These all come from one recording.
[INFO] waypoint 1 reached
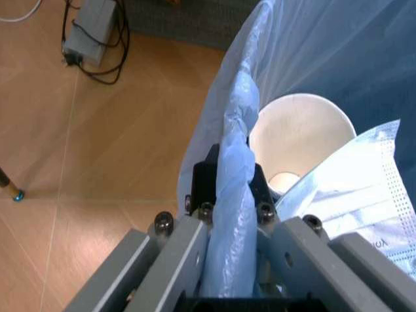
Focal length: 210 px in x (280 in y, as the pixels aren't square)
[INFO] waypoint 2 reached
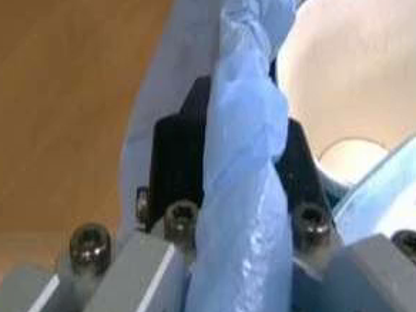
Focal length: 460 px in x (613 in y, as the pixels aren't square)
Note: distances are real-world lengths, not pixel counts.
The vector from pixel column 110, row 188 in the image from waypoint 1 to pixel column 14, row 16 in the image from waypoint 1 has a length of 70.4 cm.
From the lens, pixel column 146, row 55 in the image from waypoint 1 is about 99.3 cm away.
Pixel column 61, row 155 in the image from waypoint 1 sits 79.2 cm from the camera.
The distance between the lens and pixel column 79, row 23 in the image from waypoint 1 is 89.9 cm.
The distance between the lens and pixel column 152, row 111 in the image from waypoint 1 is 92.4 cm.
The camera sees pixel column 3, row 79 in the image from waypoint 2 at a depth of 85.6 cm.
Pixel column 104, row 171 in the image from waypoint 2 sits 87.3 cm from the camera.
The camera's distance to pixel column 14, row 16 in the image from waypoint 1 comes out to 89.4 cm.
